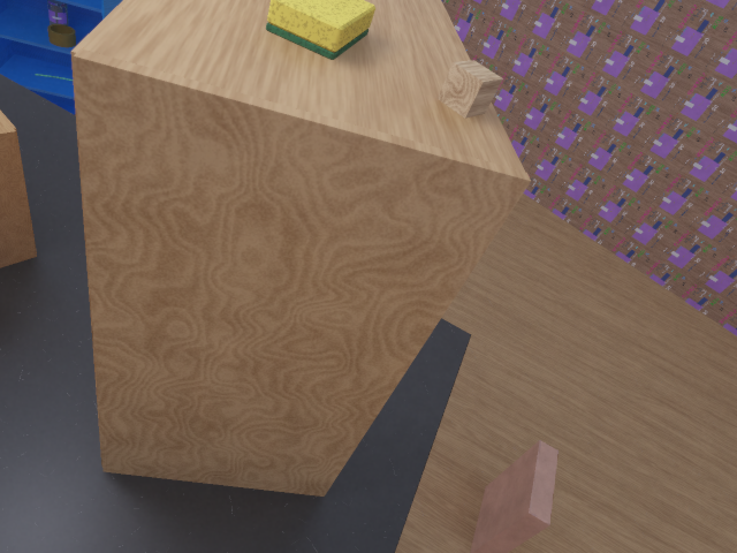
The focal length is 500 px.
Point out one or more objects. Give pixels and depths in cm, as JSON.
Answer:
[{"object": "cube", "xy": [469, 88], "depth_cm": 40.3}, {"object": "sponge", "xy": [321, 23], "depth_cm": 39.6}]

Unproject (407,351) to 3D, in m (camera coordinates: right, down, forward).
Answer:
(0.038, 0.075, 0.504)

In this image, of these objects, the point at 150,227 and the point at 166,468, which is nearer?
the point at 150,227

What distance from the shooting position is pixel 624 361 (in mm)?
2608

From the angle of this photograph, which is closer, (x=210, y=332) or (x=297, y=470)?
(x=210, y=332)

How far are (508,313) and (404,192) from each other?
91.19 inches

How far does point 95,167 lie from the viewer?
1.123 feet

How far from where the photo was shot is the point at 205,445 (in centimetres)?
62.1

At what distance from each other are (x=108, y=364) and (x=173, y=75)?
319 millimetres

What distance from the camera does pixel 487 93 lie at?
0.413 metres

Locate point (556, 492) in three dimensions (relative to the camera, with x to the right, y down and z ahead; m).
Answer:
(0.702, 0.808, 1.913)

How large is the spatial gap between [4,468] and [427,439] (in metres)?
0.622

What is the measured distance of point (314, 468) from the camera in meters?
0.675

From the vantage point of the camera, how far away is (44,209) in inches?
37.27

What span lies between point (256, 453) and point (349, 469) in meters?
0.198

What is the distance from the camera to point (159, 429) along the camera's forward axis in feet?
1.936

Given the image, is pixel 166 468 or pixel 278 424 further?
pixel 166 468

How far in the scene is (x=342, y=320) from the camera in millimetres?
467
